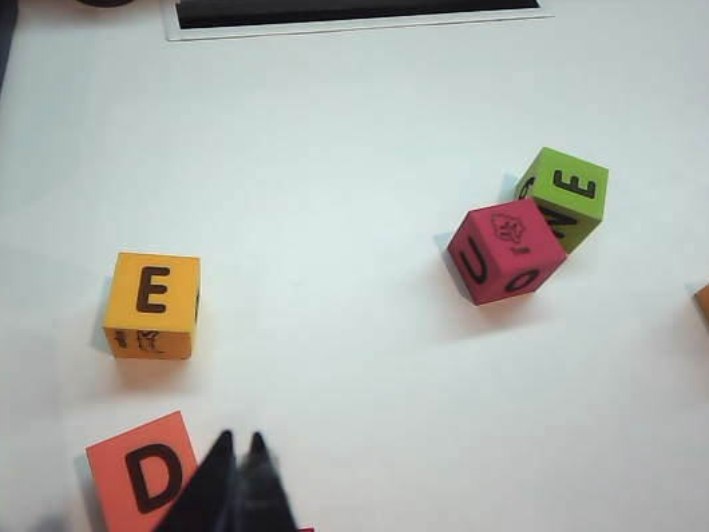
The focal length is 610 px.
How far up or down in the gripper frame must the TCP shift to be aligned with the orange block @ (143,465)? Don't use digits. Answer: Eighteen centimetres down
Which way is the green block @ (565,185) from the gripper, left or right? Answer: Right
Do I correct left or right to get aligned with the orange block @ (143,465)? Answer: Left
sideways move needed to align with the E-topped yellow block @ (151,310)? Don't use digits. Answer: Eight centimetres to the left
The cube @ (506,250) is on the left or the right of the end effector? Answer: Right
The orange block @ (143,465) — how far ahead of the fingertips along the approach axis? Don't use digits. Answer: Fourteen centimetres
